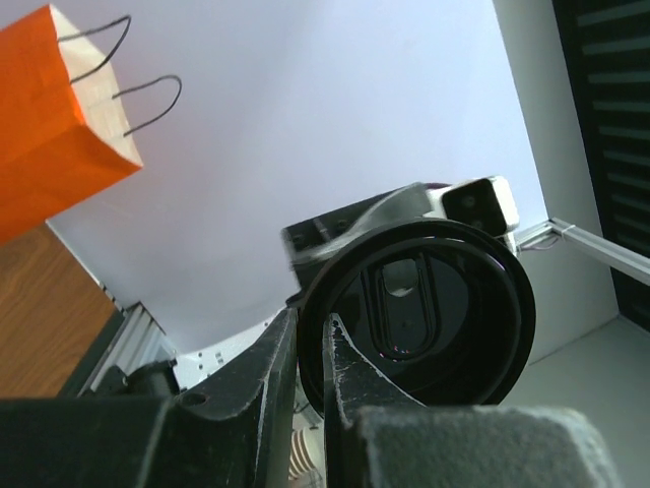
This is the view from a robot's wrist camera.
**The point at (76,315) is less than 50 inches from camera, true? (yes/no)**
yes

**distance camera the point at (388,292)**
around 15.4 centimetres

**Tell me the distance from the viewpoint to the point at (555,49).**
around 236.8 centimetres

